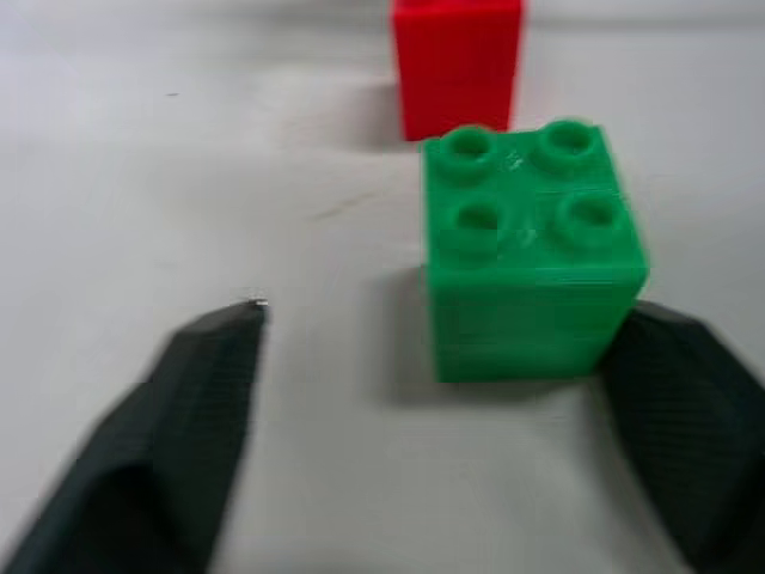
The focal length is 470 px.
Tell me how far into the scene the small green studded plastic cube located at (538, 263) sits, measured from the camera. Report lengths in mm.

70

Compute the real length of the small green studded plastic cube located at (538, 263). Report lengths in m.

0.05

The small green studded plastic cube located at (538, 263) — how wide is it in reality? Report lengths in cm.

3

